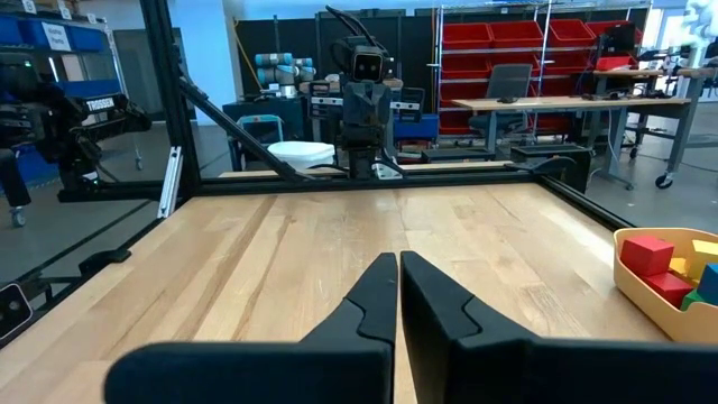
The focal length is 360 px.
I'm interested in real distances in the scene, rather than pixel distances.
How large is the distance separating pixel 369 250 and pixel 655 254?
1.042ft

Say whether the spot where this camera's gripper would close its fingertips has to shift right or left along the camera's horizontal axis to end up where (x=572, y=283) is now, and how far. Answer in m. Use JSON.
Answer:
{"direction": "right", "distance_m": 0.233}

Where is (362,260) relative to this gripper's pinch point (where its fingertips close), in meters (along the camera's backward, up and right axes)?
(-0.373, -0.057, -0.007)

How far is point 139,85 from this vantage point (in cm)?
390.7

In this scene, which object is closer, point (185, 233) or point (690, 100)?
point (185, 233)

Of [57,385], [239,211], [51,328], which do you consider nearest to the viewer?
[57,385]

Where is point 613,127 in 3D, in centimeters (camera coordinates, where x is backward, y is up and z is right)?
(-346.2, 72.8, 241.4)

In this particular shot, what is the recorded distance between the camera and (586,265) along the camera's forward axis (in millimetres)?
452

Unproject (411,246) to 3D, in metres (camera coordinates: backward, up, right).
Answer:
(-0.518, -0.061, 0.072)

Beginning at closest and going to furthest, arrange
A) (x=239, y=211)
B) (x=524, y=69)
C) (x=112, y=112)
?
(x=239, y=211) < (x=112, y=112) < (x=524, y=69)

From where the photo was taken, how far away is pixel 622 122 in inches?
134.32

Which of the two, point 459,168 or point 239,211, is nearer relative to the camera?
point 239,211

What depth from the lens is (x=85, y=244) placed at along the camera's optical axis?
256.6 centimetres

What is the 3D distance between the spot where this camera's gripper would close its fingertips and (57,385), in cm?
35.6

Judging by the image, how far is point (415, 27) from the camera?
13.338 feet

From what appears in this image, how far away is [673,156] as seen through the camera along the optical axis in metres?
3.089

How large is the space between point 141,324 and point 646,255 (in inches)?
20.34

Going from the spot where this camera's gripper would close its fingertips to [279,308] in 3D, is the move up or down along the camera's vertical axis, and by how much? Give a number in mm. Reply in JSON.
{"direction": "down", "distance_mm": 94}

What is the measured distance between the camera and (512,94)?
3.592 meters

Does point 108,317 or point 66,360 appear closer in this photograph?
point 66,360

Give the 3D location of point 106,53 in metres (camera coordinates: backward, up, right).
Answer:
(-3.591, 1.490, -2.527)

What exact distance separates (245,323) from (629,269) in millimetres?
402

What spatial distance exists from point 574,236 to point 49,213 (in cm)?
406.2

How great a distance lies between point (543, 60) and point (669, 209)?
1.876 meters

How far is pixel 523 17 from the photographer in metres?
3.933

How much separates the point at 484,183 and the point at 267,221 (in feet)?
1.468

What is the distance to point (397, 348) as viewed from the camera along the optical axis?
1.086ft
